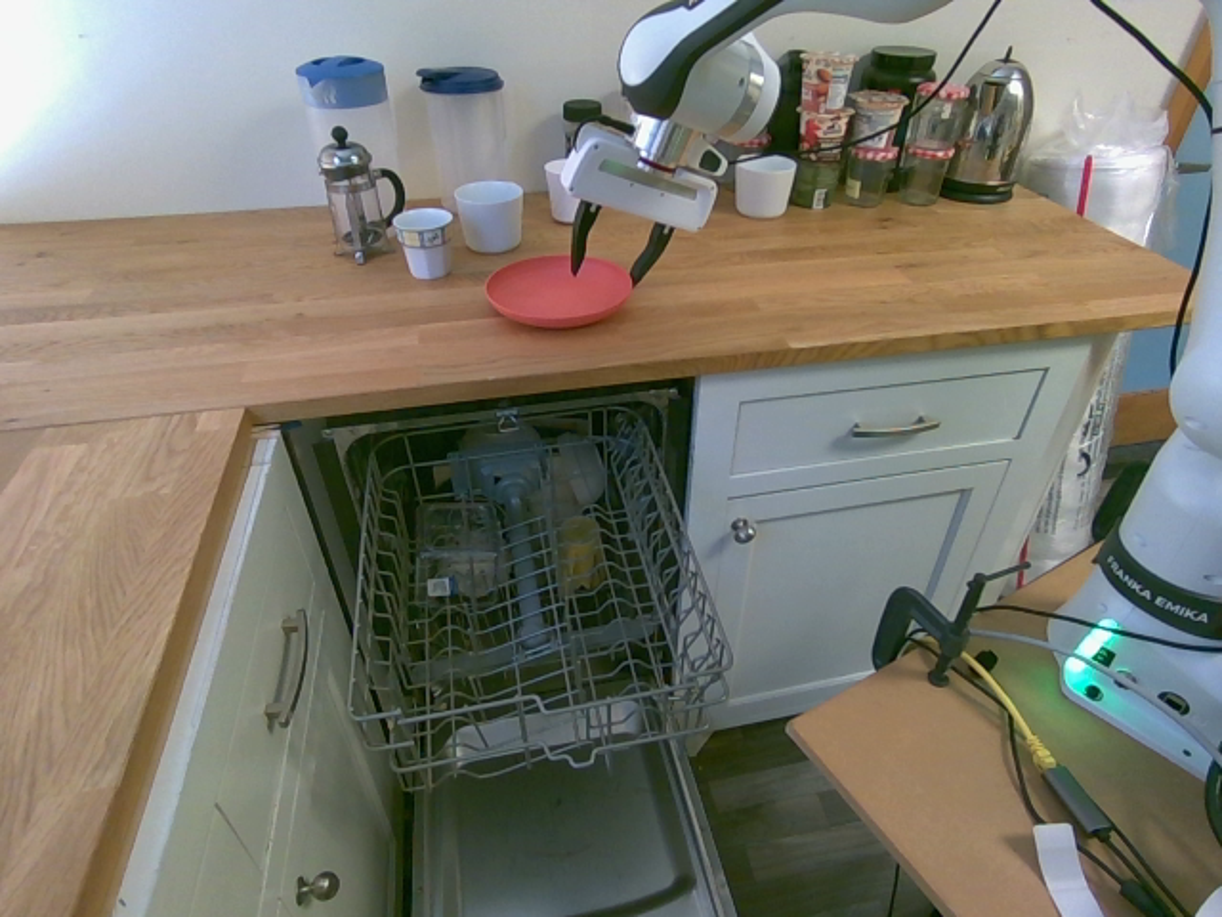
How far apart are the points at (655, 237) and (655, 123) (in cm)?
15.3
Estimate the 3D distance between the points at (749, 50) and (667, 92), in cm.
11.4
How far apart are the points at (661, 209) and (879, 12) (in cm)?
36.0
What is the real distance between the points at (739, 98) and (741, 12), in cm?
11.7
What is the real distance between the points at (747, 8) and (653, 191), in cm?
29.6
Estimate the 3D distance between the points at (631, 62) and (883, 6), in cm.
23.7
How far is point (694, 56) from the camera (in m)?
0.704
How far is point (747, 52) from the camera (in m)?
0.769
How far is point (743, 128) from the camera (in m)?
0.801
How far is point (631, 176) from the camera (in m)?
0.915
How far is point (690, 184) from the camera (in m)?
0.942
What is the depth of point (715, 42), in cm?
68.8
